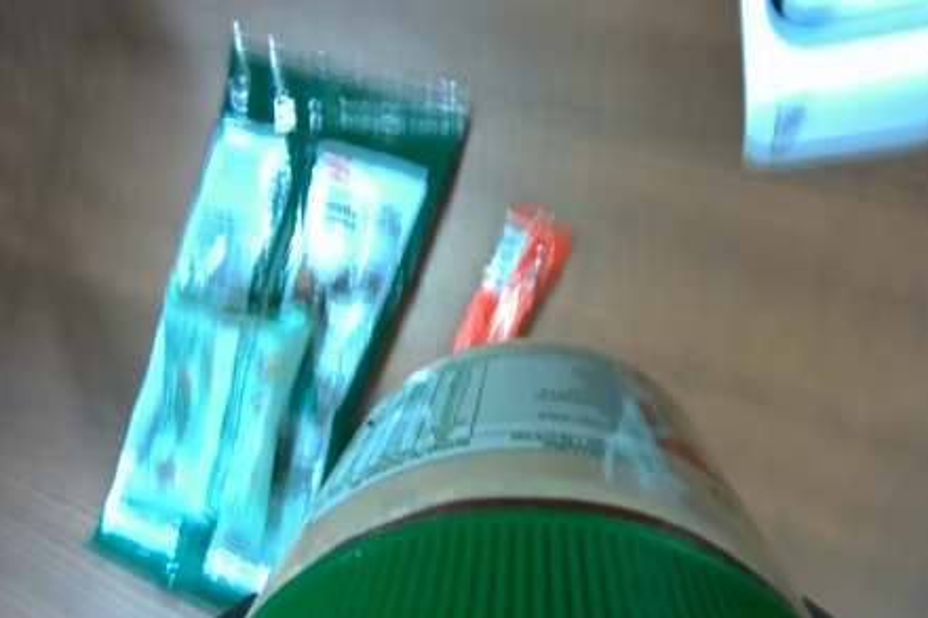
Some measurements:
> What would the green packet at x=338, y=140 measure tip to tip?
Roughly 11.6 inches
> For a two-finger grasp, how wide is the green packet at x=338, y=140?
Roughly 4.4 inches
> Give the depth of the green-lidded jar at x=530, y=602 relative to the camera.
Roughly 2.4 inches
